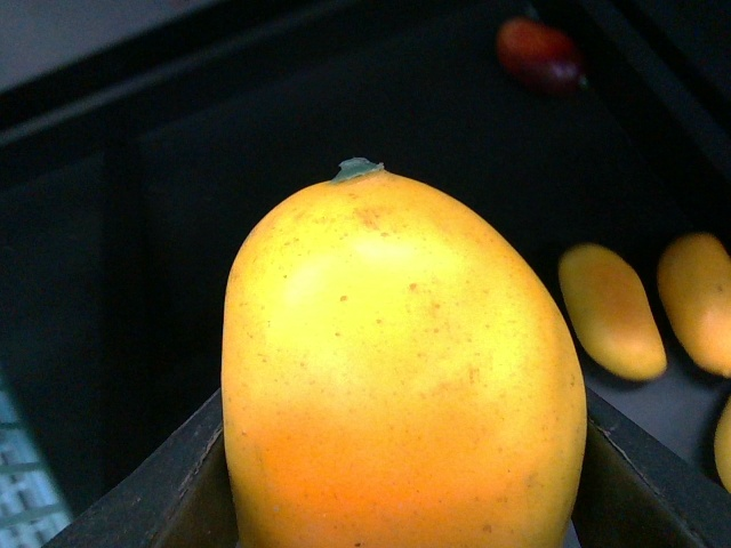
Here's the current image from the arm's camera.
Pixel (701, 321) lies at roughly 36.3cm from the camera.
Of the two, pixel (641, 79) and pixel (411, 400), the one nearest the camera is pixel (411, 400).
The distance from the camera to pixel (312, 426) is 6.4cm.
